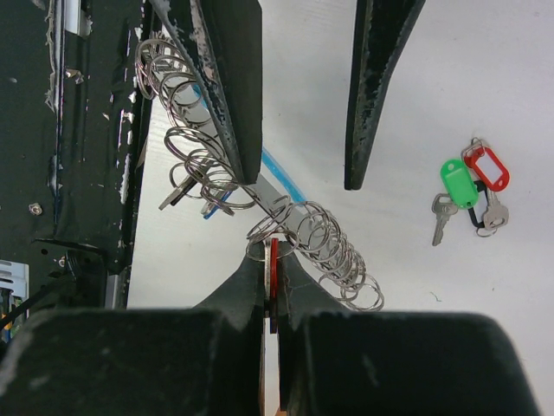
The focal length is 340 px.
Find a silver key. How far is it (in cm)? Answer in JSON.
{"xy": [497, 216], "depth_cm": 31.2}
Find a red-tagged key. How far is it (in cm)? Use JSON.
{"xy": [481, 159], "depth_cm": 29.2}
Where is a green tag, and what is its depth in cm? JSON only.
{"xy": [456, 179], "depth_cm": 29.9}
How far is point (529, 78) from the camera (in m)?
0.275
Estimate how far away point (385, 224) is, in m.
0.318
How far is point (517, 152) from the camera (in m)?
0.296
